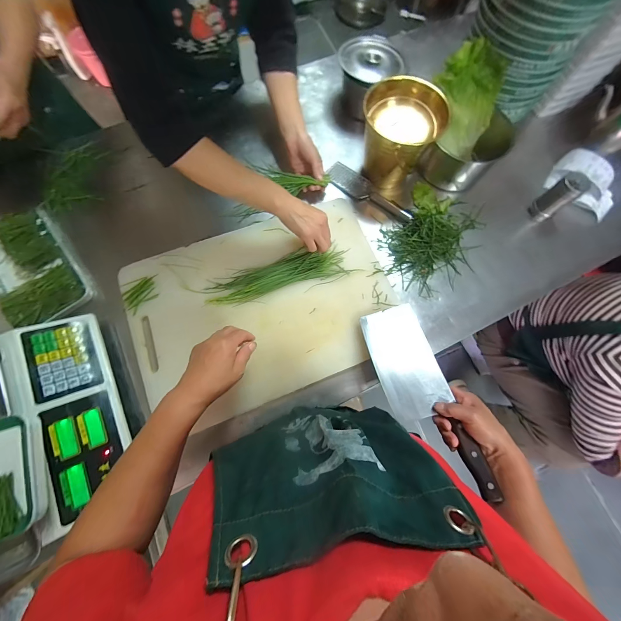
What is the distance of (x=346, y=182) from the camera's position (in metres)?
0.61

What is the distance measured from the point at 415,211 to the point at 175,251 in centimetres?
50.6

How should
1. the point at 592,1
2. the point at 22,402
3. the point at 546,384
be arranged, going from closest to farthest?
the point at 22,402 < the point at 592,1 < the point at 546,384

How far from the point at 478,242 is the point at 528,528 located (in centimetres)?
47.7

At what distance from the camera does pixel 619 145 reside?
0.67 metres

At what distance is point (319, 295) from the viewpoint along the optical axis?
519mm

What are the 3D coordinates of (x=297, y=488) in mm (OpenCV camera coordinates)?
(-11, 149, 232)

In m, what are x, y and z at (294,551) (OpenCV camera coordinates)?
(-0.010, 0.159, 0.183)

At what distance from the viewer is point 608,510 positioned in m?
1.27

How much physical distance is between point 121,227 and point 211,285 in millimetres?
315

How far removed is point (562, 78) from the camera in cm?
65.8

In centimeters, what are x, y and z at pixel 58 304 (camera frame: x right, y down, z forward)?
(-44.6, -1.1, 49.1)

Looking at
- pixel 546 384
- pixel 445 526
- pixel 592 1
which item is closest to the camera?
pixel 445 526

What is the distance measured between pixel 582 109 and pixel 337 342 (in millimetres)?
897

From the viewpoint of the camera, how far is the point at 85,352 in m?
0.46

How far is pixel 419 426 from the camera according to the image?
0.42 meters

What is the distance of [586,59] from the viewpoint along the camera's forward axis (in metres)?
0.63

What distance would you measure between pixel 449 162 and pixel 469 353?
0.92 metres

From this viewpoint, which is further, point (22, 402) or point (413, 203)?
point (413, 203)

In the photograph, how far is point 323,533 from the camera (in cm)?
18.8

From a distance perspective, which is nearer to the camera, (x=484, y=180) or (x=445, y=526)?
(x=445, y=526)

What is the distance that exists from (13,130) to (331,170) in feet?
1.89

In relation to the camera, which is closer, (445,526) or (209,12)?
(445,526)
